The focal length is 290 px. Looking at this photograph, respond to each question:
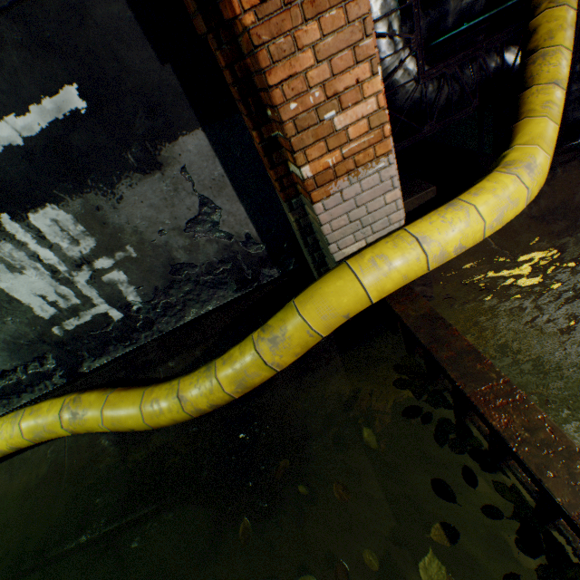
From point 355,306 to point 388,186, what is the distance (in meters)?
0.93

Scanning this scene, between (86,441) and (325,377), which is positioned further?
(86,441)

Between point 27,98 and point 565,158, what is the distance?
486 cm

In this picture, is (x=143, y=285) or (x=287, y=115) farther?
(x=143, y=285)

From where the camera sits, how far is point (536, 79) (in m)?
2.81

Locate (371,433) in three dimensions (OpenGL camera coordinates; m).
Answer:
(0.59, -1.05, -2.12)

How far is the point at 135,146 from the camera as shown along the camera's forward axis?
2219 millimetres

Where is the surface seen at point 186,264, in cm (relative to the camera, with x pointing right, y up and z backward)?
(-103, 26, -288)

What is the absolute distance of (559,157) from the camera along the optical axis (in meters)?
3.18

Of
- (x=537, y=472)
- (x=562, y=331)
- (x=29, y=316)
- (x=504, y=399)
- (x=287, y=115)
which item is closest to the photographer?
(x=537, y=472)

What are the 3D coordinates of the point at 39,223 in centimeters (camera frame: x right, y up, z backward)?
(-204, 54, -236)

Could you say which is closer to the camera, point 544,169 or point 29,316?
point 544,169

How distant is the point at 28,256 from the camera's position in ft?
8.14

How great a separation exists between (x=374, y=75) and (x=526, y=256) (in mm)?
2253

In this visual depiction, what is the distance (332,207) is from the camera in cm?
216

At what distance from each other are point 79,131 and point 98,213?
61 cm

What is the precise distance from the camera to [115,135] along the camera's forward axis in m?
2.15

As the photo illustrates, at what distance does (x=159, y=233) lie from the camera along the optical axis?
2.65m

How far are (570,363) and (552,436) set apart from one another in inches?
47.9

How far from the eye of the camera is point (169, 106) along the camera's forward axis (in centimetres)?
213

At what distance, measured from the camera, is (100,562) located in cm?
246

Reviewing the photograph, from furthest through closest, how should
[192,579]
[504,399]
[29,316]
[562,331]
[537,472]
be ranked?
[29,316], [562,331], [192,579], [504,399], [537,472]

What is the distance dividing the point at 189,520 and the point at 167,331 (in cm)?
178
